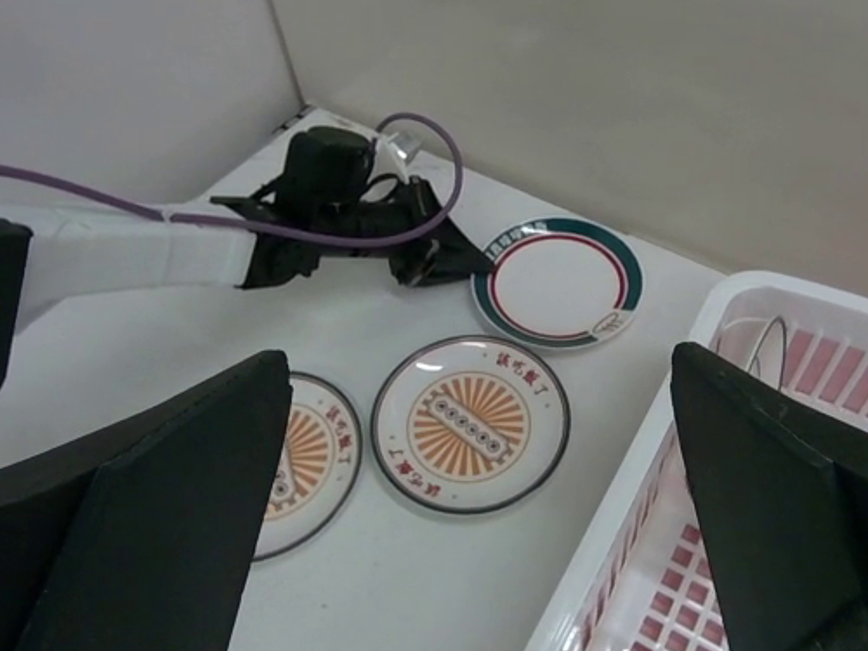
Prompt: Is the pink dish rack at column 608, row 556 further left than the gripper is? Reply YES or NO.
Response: NO.

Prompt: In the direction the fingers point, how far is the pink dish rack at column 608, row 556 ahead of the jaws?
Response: 5.1 cm.

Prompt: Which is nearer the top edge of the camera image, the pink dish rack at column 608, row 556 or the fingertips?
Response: The fingertips.

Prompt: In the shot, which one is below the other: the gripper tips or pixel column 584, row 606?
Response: Pixel column 584, row 606.

